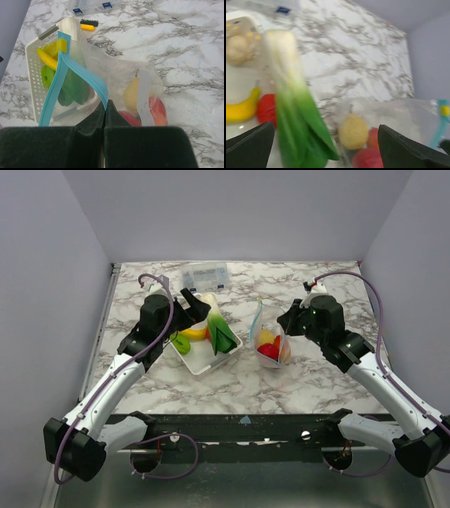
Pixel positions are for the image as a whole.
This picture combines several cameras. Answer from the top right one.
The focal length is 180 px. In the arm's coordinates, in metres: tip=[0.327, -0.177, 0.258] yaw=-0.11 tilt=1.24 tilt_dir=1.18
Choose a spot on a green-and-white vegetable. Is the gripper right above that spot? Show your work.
Green-and-white vegetable: pixel (294, 122)
Going straight down, the gripper lands at: (246, 142)
Error right in the image ≈ 0.033 m
Error up in the image ≈ 0.025 m
Image right, in the arm's axes = (cos(yaw), sin(yaw)) = (cos(-0.11), sin(-0.11)) = (0.994, -0.110)
Image up, in the arm's axes = (-sin(yaw), cos(yaw)) = (0.110, 0.994)
Move = error right × image right + error up × image up = 0.033 × (0.994, -0.110) + 0.025 × (0.110, 0.994) = (0.036, 0.021) m
New position = tip + move = (0.327, -0.177) + (0.036, 0.021) = (0.363, -0.156) m
Distance to move = √(0.036² + 0.021²) = 0.042 m
Lined up (within 0.02 m)? 0.042 ≥ 0.02, so no
